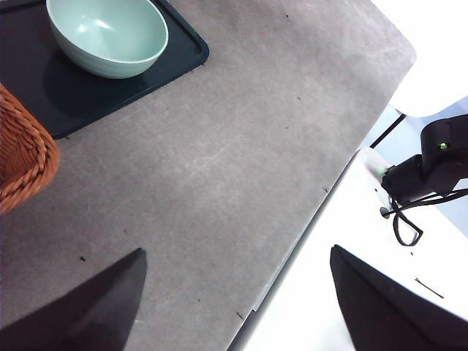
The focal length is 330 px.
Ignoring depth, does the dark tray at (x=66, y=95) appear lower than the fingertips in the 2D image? No.
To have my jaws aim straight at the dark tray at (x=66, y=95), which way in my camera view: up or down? To point right at the dark tray, the image-frame shift for the gripper is up.
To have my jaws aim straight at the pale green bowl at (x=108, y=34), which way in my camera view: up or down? To point right at the pale green bowl, the image-frame shift for the gripper is up.
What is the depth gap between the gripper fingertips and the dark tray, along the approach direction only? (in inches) Along the tool axis, the dark tray sits beyond the tool tip by 9.9 inches.
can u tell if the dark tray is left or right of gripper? To center on the dark tray, the arm must translate left.
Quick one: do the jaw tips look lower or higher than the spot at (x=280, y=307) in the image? In the image, the jaw tips appear higher than the spot at (x=280, y=307).
